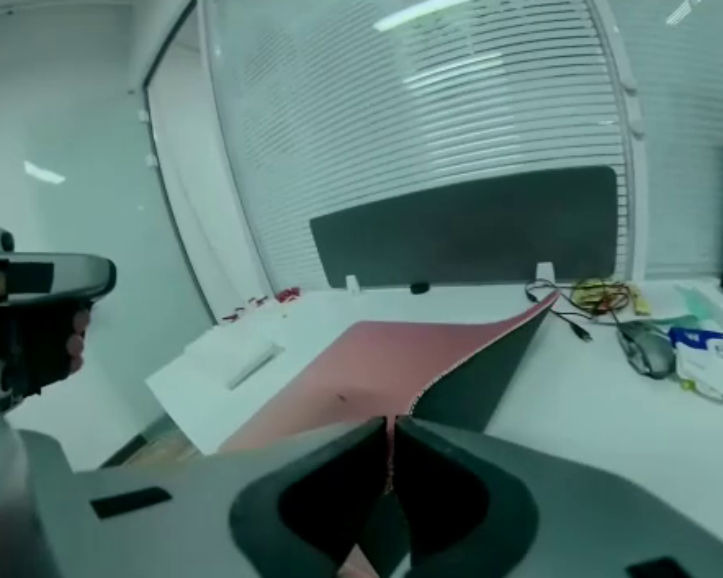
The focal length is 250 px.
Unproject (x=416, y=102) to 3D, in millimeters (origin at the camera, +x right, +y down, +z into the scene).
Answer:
(117, -442, 496)

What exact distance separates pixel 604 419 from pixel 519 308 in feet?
0.901

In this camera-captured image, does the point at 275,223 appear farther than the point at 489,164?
Yes

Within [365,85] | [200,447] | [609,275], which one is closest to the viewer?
[200,447]

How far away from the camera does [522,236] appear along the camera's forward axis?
0.454 metres

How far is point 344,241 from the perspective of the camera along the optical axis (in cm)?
71.4

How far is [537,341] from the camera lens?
1.041 ft

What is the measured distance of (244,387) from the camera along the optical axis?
43.6cm

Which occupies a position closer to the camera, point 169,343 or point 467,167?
point 467,167

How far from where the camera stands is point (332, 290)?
83.8 centimetres

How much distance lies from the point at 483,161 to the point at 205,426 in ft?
2.460

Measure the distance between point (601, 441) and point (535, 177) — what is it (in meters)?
0.461

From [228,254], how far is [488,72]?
197.3 centimetres

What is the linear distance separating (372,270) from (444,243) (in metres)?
0.228

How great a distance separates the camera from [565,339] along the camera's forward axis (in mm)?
296

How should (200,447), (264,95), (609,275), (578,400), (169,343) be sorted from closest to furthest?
(578,400), (200,447), (609,275), (264,95), (169,343)

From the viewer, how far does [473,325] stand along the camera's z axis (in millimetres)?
414

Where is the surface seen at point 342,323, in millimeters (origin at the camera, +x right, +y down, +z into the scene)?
(-46, 82, 587)

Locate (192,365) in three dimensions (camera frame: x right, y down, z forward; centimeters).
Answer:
(-45.4, 19.9, 58.9)

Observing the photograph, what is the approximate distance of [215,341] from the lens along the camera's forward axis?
0.655 meters

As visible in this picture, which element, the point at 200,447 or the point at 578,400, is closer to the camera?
the point at 578,400

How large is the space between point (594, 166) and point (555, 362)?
399mm

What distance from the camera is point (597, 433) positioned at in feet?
0.524
